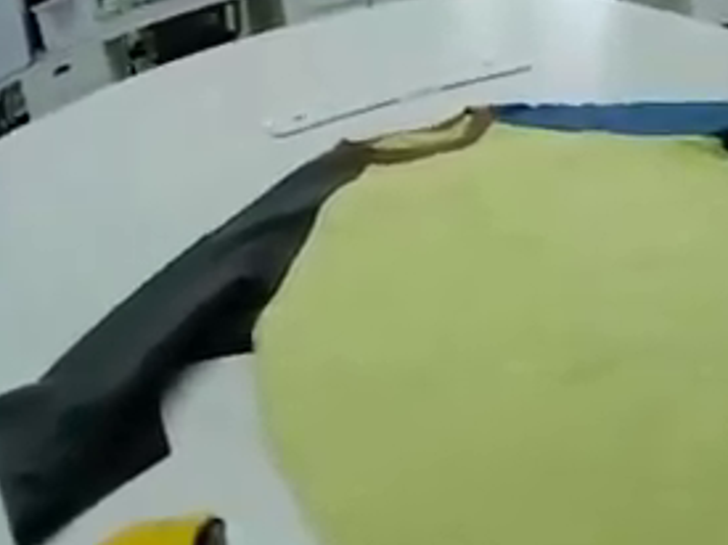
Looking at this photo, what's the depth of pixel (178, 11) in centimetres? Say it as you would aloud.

Two hundred twenty-two centimetres.

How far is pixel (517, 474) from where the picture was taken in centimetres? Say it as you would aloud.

Nineteen centimetres.

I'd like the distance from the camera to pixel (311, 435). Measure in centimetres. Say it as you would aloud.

Twenty-three centimetres.

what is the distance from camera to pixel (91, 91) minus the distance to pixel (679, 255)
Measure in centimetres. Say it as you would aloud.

One hundred seventy-six centimetres.

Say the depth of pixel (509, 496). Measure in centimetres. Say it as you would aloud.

Nineteen centimetres.

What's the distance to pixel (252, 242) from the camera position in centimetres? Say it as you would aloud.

Thirty-six centimetres.

